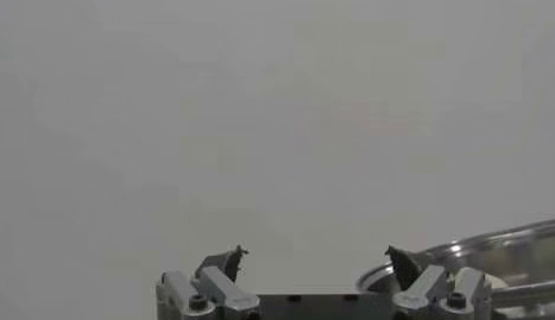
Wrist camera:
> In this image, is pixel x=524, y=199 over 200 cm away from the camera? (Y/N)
N
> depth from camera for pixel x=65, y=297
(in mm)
635 mm, roughly.
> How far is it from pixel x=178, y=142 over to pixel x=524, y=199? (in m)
Approximately 0.659 m.
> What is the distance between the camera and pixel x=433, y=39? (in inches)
Roughly 29.7 in.
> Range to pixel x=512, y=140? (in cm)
74.7 cm or so.
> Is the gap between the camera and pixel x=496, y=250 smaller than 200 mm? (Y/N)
N
